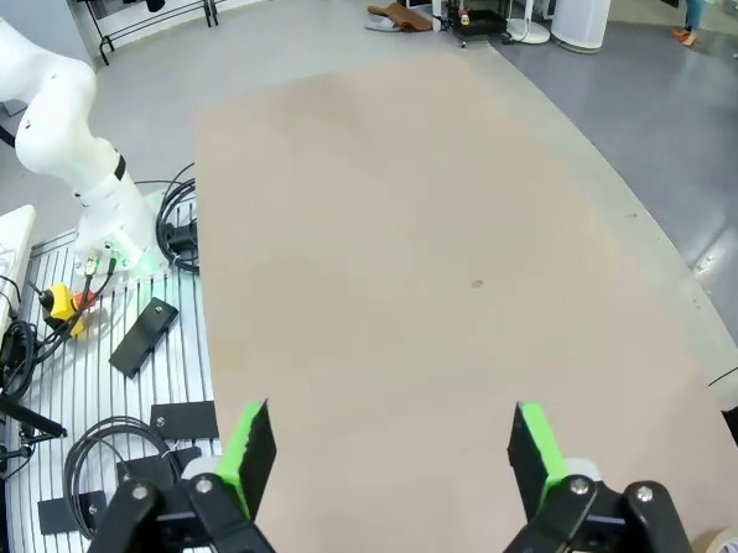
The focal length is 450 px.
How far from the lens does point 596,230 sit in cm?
59.7

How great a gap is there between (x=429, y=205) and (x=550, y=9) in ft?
10.570

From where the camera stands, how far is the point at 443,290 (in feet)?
1.831

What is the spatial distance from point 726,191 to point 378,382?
95.95 inches

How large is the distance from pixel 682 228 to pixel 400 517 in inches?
78.43

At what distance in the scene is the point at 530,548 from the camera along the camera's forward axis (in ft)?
0.249

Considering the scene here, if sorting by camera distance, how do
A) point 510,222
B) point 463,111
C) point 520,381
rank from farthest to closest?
point 463,111 → point 510,222 → point 520,381

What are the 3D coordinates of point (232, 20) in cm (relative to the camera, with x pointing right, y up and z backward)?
(-115.7, 218.6, -320.7)

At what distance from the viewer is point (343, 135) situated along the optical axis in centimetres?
75.4

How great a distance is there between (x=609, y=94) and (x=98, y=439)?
2.926 meters

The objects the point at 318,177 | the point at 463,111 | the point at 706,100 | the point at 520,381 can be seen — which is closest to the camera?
the point at 520,381

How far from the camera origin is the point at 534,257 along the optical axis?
0.576 meters

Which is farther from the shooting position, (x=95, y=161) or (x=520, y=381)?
(x=95, y=161)

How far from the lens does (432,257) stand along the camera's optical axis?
587mm

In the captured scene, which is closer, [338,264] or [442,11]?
[338,264]

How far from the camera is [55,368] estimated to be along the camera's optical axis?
68.7cm

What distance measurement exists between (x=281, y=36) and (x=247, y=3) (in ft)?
3.037

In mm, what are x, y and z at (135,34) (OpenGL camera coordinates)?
(-2074, 2181, -3148)

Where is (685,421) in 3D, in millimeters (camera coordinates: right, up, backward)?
(389, -175, -425)

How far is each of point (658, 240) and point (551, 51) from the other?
1660 mm

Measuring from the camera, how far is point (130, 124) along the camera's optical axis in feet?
7.942

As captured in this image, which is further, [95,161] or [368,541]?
[95,161]

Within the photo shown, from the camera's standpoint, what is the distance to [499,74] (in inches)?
94.66
